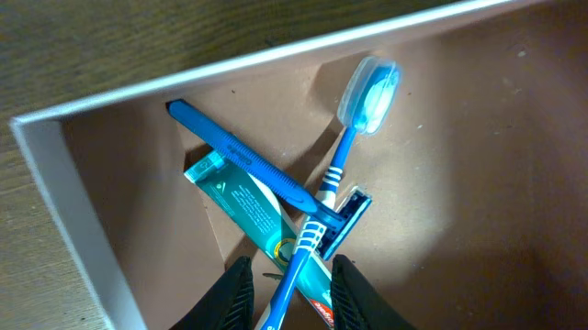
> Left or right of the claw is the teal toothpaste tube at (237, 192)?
I'm going with left.
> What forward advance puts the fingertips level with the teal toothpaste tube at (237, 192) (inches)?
2.7 inches along the approach axis.
